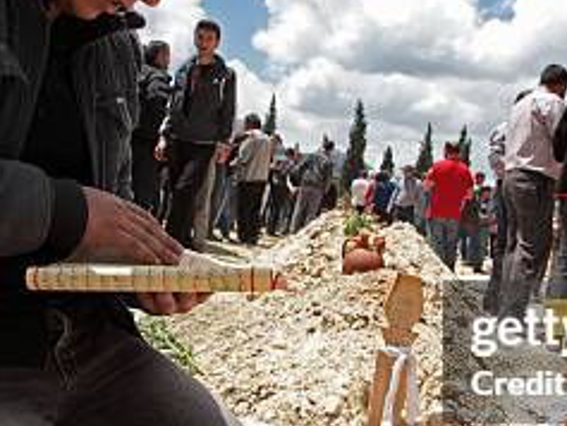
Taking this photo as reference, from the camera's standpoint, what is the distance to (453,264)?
10.9 meters

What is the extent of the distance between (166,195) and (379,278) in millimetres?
3377

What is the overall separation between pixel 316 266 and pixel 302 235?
159cm

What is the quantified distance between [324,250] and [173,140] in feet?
6.04

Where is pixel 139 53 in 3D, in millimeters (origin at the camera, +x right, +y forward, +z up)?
(-410, 2267, 458)

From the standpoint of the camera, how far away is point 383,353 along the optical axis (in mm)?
3311

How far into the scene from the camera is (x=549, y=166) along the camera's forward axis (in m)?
5.70

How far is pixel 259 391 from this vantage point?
158 inches

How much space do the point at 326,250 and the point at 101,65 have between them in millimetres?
6048

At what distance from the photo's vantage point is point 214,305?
6.05 meters

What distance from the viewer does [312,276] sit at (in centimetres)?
713

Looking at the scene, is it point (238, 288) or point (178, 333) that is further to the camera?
point (178, 333)

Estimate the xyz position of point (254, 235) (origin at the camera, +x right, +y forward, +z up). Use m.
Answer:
(-0.45, 12.56, -0.35)

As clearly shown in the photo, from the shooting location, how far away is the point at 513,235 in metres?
6.30

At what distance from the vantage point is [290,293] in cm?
580

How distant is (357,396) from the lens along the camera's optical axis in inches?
151

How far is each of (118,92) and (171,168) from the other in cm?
558

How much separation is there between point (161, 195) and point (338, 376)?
4762 millimetres

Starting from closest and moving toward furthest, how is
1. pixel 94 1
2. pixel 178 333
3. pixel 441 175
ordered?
pixel 94 1, pixel 178 333, pixel 441 175

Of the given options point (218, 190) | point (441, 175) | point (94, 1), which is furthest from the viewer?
point (218, 190)

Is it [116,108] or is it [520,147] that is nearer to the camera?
[116,108]

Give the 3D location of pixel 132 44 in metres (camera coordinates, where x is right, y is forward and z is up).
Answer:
(-0.41, 2.13, 0.46)
